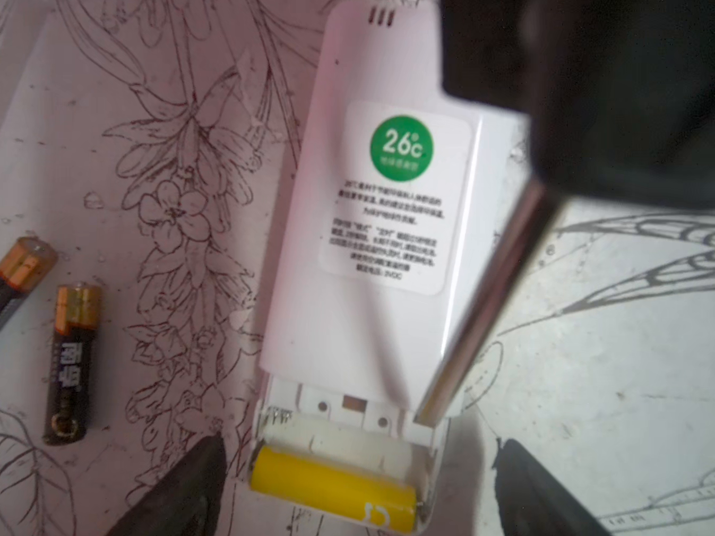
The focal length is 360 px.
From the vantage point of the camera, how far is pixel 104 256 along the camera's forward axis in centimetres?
11.2

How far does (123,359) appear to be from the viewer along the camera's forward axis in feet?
0.368

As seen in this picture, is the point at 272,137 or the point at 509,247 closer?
the point at 509,247

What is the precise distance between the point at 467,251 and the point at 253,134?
0.235ft

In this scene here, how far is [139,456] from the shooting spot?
112 mm

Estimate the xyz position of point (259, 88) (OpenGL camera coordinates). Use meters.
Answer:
(-0.030, 0.052, -0.109)

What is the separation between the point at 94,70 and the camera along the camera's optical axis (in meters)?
0.112

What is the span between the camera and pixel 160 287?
11.1 cm

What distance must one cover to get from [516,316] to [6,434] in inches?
6.39

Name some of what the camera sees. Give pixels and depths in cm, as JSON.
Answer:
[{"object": "white remote control", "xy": [380, 253], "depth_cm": 9.3}]

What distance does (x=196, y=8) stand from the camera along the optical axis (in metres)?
0.110

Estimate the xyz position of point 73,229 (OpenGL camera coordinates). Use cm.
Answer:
(-9.0, 1.1, -11.3)

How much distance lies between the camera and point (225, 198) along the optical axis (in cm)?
11.0

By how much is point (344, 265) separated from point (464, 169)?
0.038 m

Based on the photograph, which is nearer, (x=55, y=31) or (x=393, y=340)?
(x=393, y=340)

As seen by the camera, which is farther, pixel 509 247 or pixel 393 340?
pixel 393 340

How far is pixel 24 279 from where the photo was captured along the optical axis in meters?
0.106

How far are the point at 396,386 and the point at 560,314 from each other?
0.053 meters
